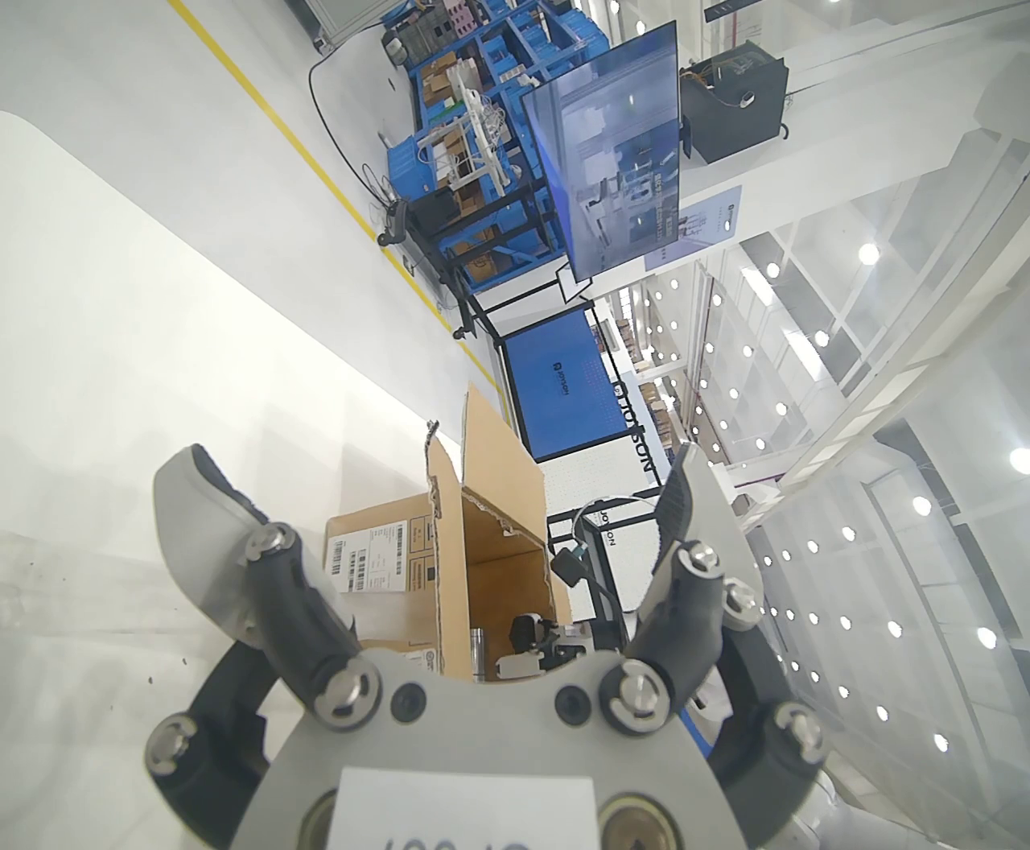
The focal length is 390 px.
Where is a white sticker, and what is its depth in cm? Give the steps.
Pixel: (370, 559)
Endpoints: (366, 529), (367, 591)
Apparent size = √((367 - 366)² + (591 - 529)²) = 62 px
Physical size ≈ 5.6 cm
Depth = focal length × physical size / apparent size = 390 × 5.6 / 62 = 35.2 cm
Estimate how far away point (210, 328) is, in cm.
35.0
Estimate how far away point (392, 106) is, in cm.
336.4
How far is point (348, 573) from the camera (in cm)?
35.5
